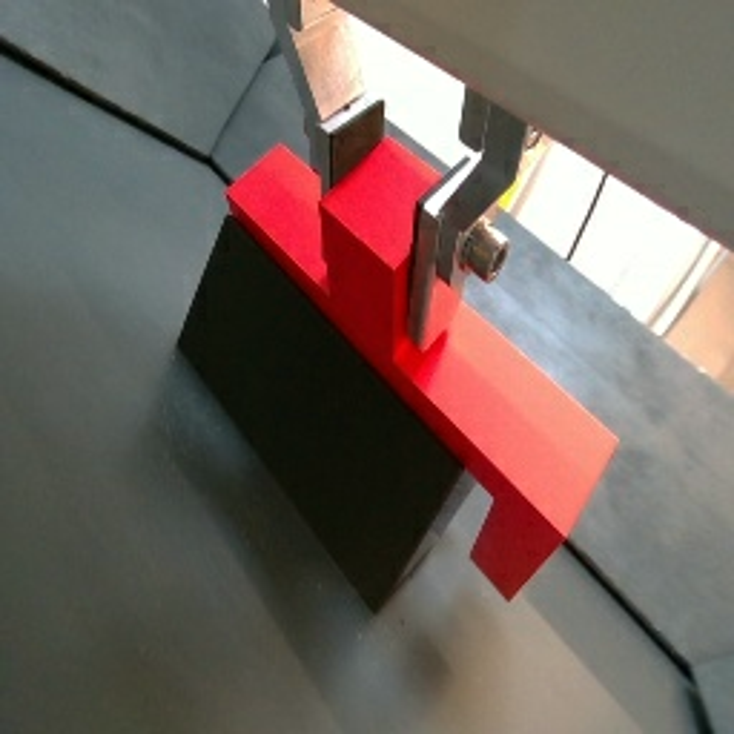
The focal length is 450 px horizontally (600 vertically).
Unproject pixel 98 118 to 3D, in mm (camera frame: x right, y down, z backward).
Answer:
(-214, -156, -367)

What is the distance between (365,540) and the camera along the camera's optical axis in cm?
15.3

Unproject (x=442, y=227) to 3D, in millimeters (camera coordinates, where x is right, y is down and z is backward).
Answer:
(21, -26, -111)

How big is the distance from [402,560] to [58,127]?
30.8 cm

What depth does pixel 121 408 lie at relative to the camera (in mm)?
146

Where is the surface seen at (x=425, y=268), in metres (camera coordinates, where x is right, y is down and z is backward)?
(0.018, -0.020, -0.118)

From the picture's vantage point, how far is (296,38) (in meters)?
0.114

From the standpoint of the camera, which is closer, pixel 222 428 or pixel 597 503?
pixel 222 428

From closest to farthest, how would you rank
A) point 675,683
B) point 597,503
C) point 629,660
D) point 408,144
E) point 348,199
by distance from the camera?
point 348,199, point 629,660, point 675,683, point 597,503, point 408,144

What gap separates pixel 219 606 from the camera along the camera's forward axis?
11.6 cm

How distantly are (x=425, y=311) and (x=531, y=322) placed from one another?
0.326 meters

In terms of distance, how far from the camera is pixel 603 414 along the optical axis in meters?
0.380

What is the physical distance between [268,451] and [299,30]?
10.8 cm

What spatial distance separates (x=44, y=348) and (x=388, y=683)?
0.134 meters

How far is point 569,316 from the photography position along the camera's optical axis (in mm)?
424

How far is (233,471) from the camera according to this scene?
0.159m

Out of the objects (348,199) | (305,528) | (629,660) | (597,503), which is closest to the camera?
(348,199)

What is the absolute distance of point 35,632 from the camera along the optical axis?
0.087m

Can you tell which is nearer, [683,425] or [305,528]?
[305,528]

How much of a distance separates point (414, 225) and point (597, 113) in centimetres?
6.0

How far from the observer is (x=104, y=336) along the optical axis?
0.167 m

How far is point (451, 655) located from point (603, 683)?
11.0 cm

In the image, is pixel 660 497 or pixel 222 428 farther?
pixel 660 497
